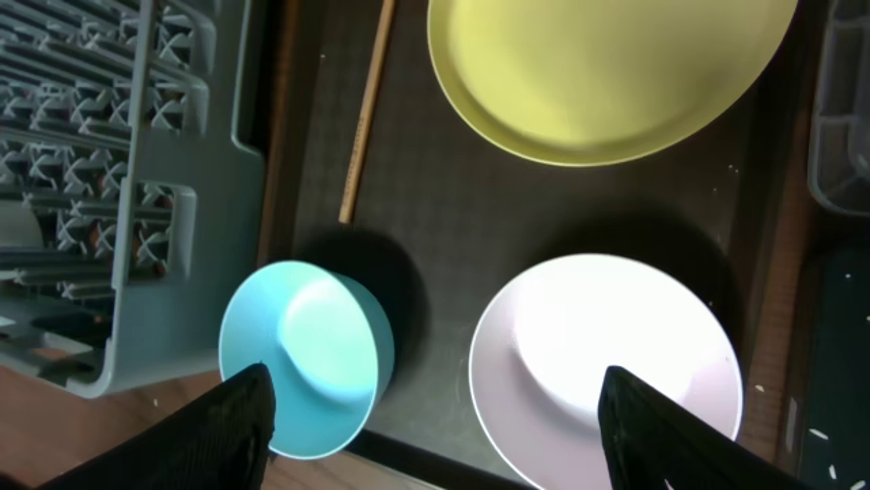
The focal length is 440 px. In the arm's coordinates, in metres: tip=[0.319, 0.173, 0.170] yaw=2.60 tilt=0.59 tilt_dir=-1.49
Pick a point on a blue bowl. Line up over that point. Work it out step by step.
Blue bowl: at (306, 324)
Going straight down, the gripper lands at: (541, 315)
Gap right in the image ~ -0.165 m
Gap up in the image ~ -0.014 m
Image right, in the arm's axes = (cos(yaw), sin(yaw)) = (cos(2.60), sin(2.60)) = (-0.857, 0.516)
Image up, in the arm's axes = (-sin(yaw), cos(yaw)) = (-0.516, -0.857)
Move = gap right * image right + gap up * image up = -0.165 * (-0.857, 0.516) + (-0.014) * (-0.516, -0.857) = (0.149, -0.073) m
Target = tip + move = (0.319, 0.173) + (0.149, -0.073) = (0.468, 0.100) m
Distance to move = sqrt(0.149**2 + (-0.073)**2) = 0.166 m
Lined up already (within 0.02 m)? 0.166 >= 0.02, so no
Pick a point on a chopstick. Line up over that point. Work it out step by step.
Chopstick: at (375, 68)
Going straight down, the gripper lands at: (541, 315)
Gap right in the image ~ -0.110 m
Gap up in the image ~ 0.162 m
Image right, in the arm's axes = (cos(yaw), sin(yaw)) = (cos(2.60), sin(2.60)) = (-0.857, 0.516)
Image up, in the arm's axes = (-sin(yaw), cos(yaw)) = (-0.516, -0.857)
Move = gap right * image right + gap up * image up = -0.110 * (-0.857, 0.516) + 0.162 * (-0.516, -0.857) = (0.011, -0.196) m
Target = tip + move = (0.319, 0.173) + (0.011, -0.196) = (0.330, -0.023) m
Distance to move = sqrt(0.011**2 + (-0.196)**2) = 0.196 m
Lined up already (within 0.02 m)? 0.196 >= 0.02, so no
